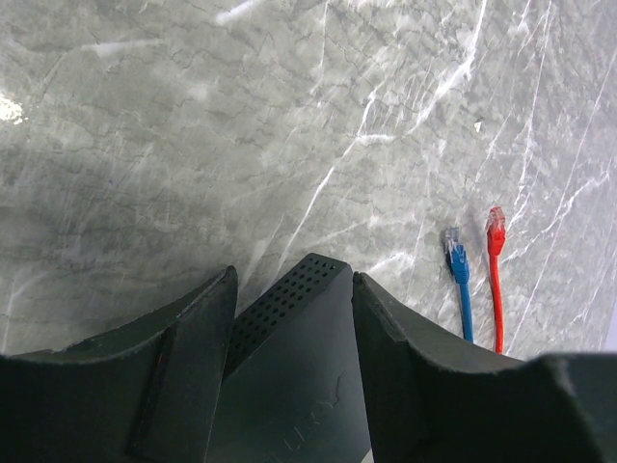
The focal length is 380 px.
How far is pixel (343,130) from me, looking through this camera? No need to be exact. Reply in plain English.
Measured from the camera, pixel (343,130) is 0.18 m away.

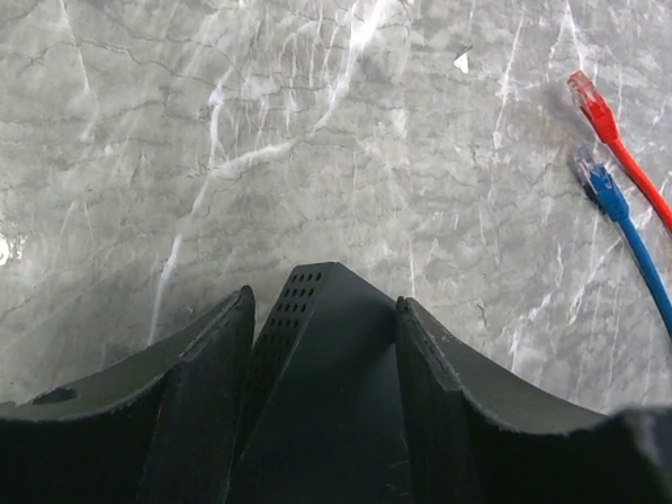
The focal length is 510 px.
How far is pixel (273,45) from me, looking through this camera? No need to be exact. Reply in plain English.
Measured from the camera, pixel (273,45) is 0.17 m away.

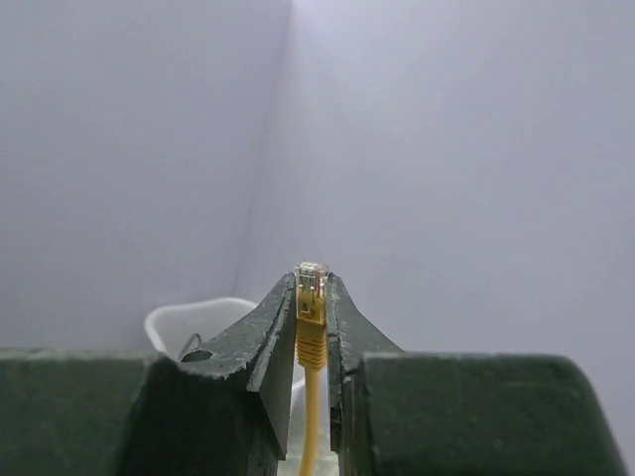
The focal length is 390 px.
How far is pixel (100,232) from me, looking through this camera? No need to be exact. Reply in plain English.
Measured from the camera, pixel (100,232) is 0.75 m away.

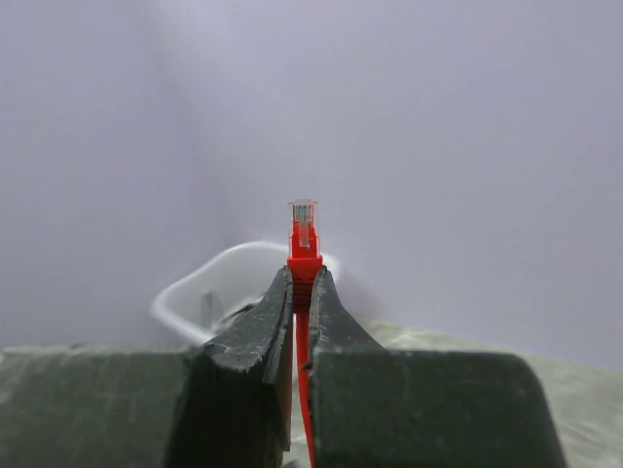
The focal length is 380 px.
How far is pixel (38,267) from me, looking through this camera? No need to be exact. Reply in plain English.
Measured from the camera, pixel (38,267) is 0.64 m away.

